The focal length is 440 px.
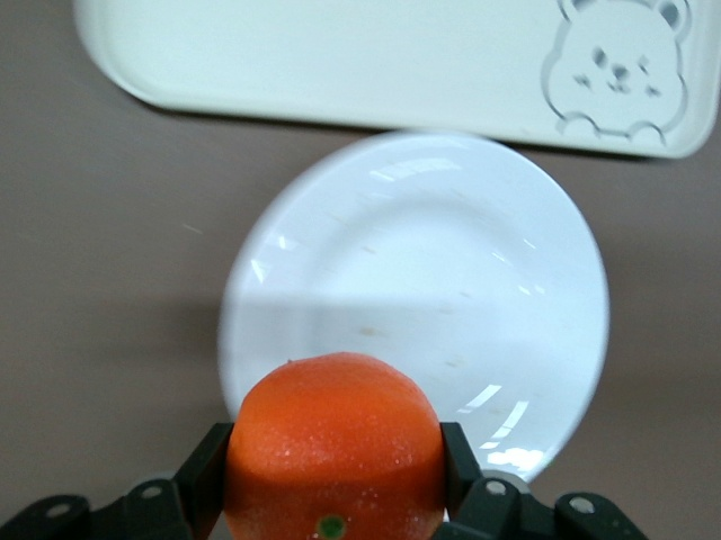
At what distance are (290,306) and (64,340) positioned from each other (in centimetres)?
11.5

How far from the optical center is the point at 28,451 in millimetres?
223

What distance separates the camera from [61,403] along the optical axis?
0.738 feet

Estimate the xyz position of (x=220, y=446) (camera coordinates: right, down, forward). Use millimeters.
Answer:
(-46, 55, 139)

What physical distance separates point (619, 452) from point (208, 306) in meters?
0.32

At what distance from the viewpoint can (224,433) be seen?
0.14 metres

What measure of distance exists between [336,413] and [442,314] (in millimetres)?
155

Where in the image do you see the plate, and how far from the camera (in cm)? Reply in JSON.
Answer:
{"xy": [451, 281], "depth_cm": 27.1}

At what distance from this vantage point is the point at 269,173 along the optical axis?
239 millimetres

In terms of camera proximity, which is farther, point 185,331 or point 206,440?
point 185,331

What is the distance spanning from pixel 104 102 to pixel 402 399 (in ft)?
0.66

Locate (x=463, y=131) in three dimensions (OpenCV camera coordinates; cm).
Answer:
(6.0, -8.6, 26.1)

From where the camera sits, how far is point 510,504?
0.10 m

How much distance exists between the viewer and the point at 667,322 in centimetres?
32.7

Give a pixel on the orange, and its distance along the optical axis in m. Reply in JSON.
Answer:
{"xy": [334, 444], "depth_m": 0.124}

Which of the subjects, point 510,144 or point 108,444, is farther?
point 510,144

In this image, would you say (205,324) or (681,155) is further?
(681,155)

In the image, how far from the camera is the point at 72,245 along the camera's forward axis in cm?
21.7

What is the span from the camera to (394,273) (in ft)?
0.85
